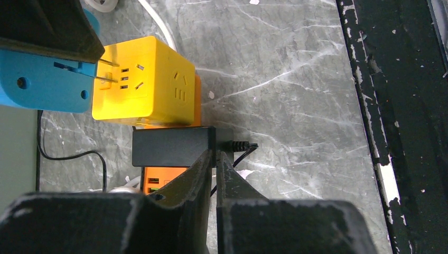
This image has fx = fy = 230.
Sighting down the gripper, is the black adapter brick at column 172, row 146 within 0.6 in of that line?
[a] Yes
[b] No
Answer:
b
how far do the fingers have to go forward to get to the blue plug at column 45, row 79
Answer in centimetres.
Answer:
1.4 cm
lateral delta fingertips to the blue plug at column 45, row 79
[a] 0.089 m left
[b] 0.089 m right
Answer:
a
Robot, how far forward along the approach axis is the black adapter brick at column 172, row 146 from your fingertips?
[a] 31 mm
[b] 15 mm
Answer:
b
